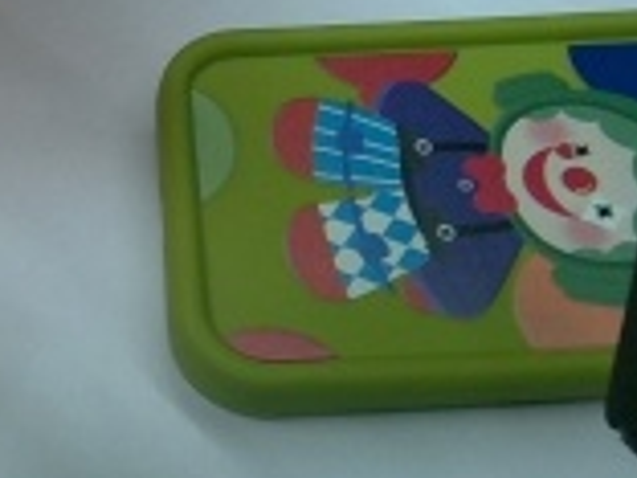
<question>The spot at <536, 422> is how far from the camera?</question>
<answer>Approx. 0.156 metres</answer>
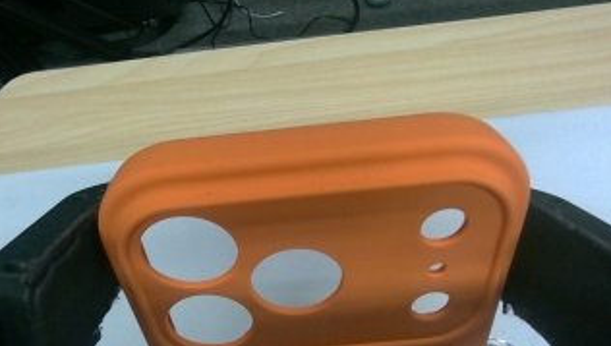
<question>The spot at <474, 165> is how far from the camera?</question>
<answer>Approx. 0.064 metres</answer>
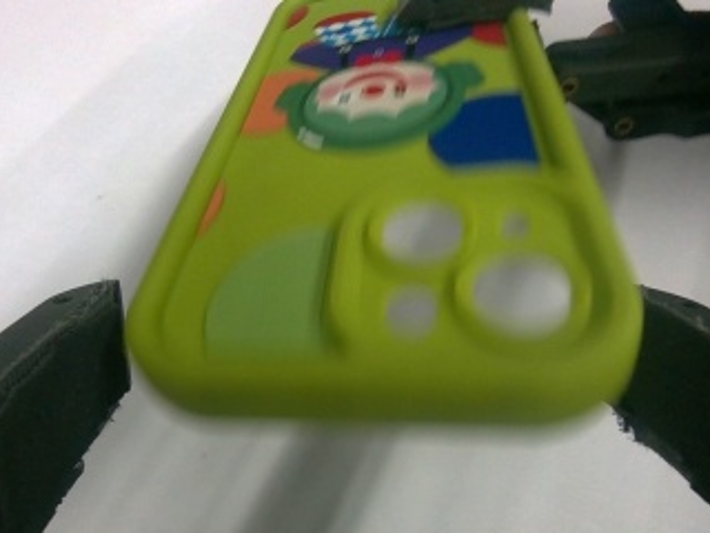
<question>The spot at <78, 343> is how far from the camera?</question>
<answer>Approx. 0.068 metres</answer>
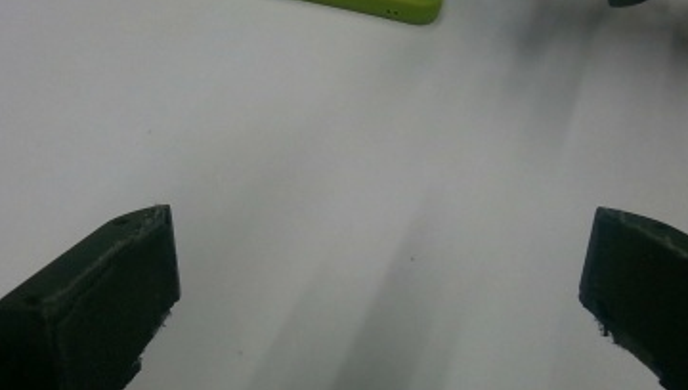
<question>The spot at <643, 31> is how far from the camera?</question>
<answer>Approx. 0.286 metres</answer>
